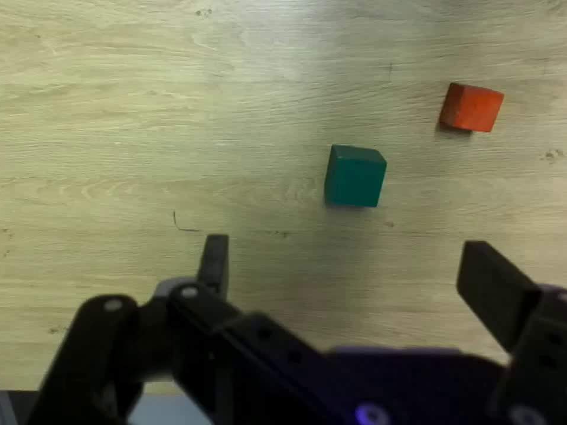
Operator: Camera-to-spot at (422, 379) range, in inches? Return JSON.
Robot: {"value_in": 3.6}
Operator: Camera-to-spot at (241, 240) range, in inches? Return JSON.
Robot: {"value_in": 20.6}
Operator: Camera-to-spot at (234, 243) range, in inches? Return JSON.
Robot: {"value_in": 20.7}
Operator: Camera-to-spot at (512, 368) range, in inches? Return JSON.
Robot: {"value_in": 3.4}
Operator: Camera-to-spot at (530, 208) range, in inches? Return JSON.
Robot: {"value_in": 20.3}
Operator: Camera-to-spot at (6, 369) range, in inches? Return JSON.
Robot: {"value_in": 23.4}
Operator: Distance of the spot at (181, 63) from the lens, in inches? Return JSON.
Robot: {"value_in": 17.5}
